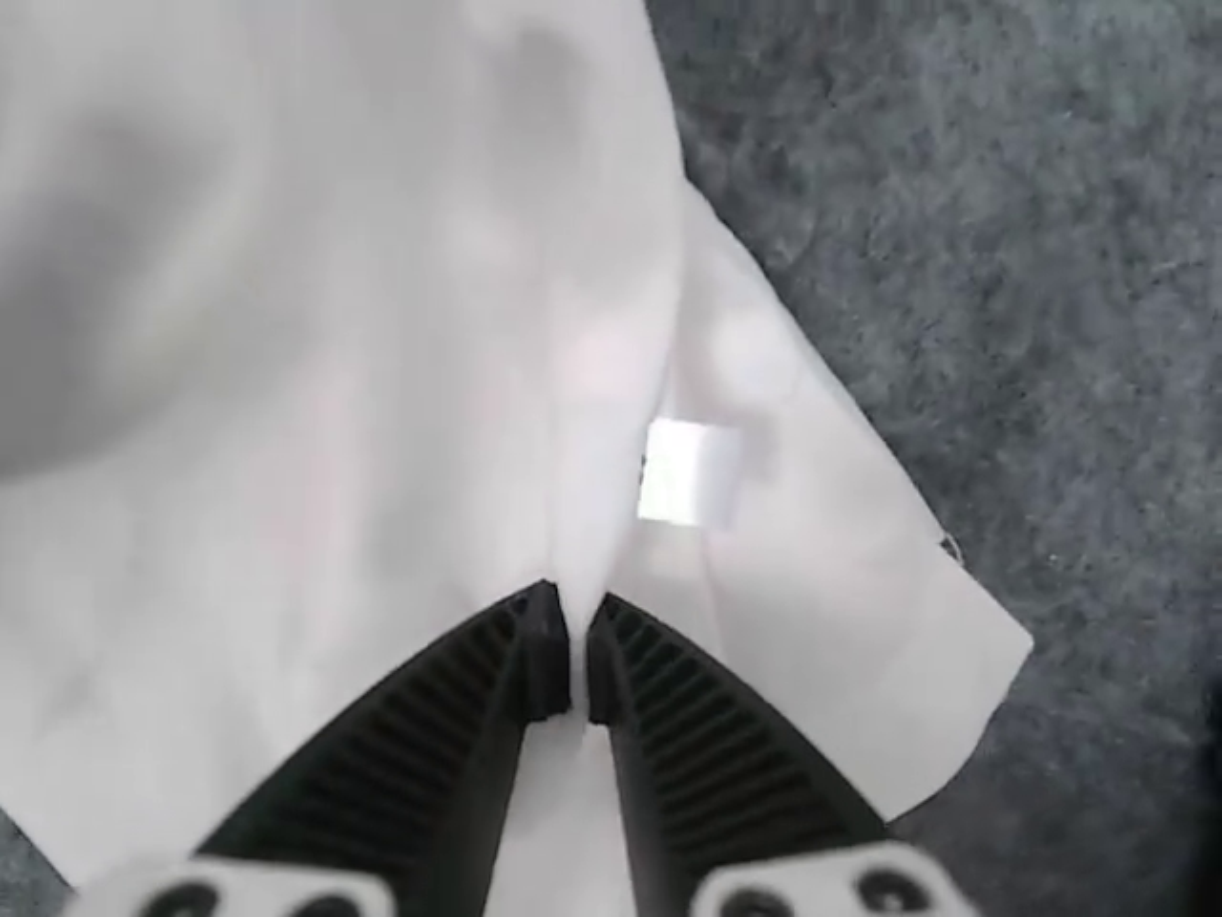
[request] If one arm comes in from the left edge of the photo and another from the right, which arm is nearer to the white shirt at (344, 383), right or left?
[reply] Left.
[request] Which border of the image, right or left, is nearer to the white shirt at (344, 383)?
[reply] Left.
